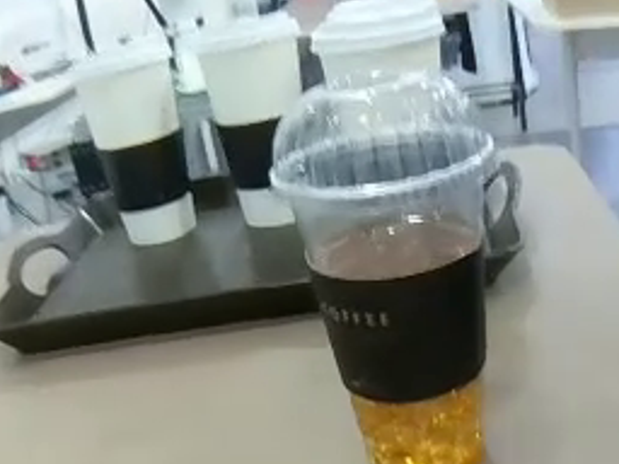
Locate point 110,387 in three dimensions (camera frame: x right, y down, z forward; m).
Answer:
(-0.127, 0.095, 0.537)

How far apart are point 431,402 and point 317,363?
159mm

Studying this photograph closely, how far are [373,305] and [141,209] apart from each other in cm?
44.1

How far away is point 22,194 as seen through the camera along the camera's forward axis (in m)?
2.647

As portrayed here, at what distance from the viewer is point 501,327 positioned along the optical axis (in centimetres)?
51.1

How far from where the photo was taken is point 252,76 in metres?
0.686

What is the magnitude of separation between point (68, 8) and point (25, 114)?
18.55 inches

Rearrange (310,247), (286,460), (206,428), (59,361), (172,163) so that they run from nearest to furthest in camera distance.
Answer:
(310,247) < (286,460) < (206,428) < (59,361) < (172,163)

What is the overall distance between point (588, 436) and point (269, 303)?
24.5cm

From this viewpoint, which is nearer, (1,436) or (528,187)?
(1,436)

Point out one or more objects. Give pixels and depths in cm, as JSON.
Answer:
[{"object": "dome-lidded plastic cup", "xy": [397, 315], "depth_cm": 34.2}]

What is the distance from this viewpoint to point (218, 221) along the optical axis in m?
0.786

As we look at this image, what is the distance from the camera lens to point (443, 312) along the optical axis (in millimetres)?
345

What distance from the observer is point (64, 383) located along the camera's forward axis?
55.6 cm

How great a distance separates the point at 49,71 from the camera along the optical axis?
8.425 feet

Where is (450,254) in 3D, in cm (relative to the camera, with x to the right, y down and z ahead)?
(5.5, 0.8, 33.8)

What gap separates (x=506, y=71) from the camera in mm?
4394

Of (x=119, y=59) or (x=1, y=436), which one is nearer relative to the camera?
(x=1, y=436)
